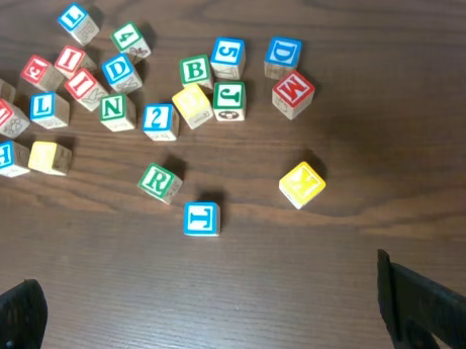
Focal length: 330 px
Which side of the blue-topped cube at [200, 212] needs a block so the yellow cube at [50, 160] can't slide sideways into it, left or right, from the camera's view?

left

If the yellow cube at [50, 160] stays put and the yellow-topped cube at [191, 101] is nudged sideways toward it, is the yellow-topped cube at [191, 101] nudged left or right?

left

